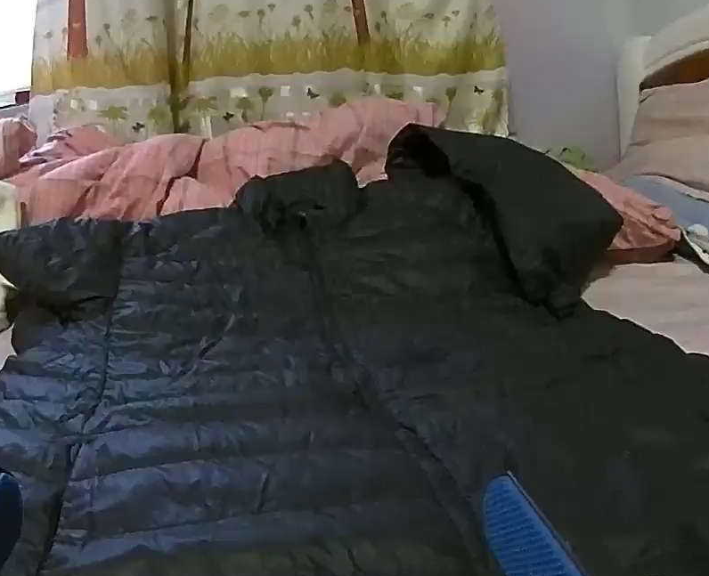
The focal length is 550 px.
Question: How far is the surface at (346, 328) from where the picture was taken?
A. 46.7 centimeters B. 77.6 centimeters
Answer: A

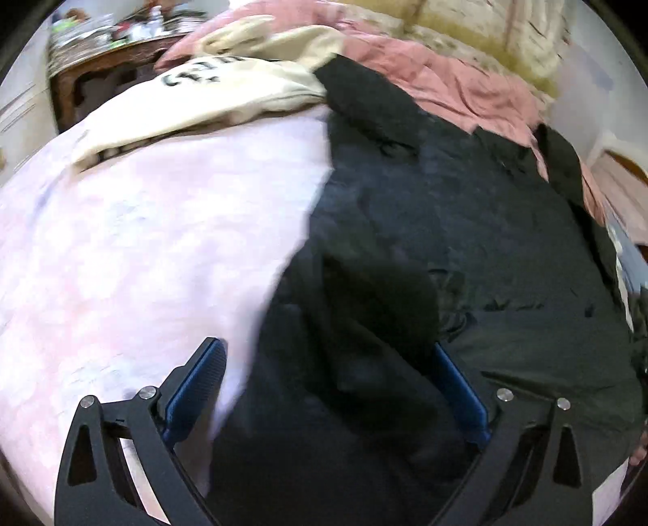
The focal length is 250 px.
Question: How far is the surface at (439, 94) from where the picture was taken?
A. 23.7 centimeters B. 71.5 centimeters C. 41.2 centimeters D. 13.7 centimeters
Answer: C

